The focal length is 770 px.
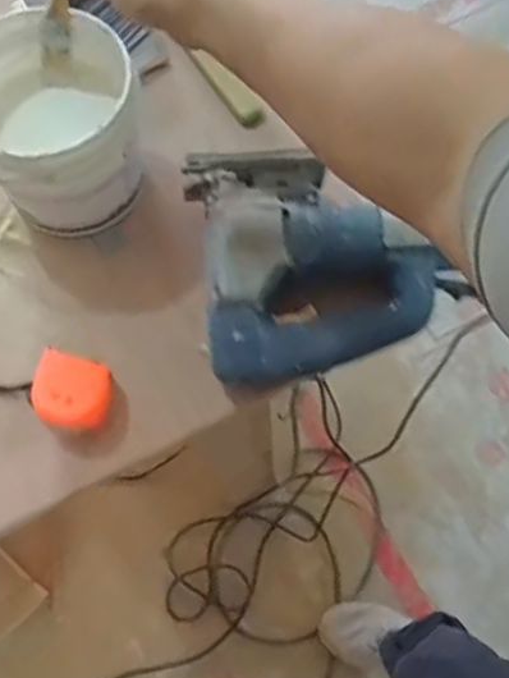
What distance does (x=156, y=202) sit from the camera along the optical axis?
766 millimetres

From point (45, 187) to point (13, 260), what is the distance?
0.359 ft

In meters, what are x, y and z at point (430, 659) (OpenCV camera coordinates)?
(0.202, 0.369, 0.873)

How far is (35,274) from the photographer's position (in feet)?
2.374

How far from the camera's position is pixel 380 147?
366mm

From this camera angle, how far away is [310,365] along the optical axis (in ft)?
2.162

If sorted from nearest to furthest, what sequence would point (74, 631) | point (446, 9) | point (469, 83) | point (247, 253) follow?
point (469, 83) < point (247, 253) < point (74, 631) < point (446, 9)

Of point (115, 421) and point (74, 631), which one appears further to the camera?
point (74, 631)

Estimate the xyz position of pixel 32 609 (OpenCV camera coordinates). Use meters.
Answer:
(-0.374, 0.457, 1.279)

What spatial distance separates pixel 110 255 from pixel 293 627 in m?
0.819

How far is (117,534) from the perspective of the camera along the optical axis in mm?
1317

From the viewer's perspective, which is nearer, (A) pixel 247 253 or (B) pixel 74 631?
(A) pixel 247 253

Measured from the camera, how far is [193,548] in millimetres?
1332

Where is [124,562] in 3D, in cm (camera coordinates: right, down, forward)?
(-22.5, 38.7, 131.3)

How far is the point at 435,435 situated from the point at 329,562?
0.978 ft

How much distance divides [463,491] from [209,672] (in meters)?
0.541

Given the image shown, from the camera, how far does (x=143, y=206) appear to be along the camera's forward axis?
75.9 cm

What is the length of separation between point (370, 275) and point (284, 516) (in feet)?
2.576

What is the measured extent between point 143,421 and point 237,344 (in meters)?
0.115

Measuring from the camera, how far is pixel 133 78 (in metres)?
0.661

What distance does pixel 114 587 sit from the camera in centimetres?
130.3

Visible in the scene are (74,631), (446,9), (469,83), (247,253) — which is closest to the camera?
(469,83)

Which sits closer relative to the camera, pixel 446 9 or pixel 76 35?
pixel 76 35
